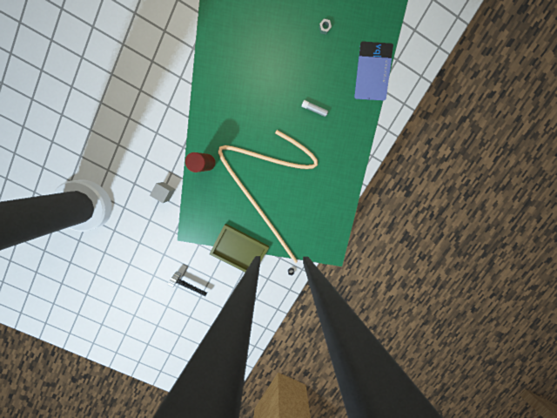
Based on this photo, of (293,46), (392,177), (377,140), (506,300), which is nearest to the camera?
(293,46)

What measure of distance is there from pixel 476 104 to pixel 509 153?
30.1 cm

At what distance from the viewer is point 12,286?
1.448 ft

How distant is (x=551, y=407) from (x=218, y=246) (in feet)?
7.354

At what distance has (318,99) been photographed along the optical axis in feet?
1.263

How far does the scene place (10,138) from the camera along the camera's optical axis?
0.387 m

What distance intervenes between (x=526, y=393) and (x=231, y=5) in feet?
7.788

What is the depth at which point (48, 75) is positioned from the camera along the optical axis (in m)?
0.369

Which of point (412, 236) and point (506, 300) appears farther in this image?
point (506, 300)

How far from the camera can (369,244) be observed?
1194 mm

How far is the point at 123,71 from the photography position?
0.371 meters

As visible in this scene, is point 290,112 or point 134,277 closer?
point 290,112

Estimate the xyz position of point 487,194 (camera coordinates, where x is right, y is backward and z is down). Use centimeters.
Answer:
(105.8, -115.4, -7.3)

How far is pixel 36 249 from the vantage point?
42.7cm

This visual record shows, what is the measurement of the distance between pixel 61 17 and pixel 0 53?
0.116 m

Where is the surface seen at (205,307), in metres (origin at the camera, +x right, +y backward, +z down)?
(-0.146, -0.459, 0.199)

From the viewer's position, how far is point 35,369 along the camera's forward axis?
1.305 m
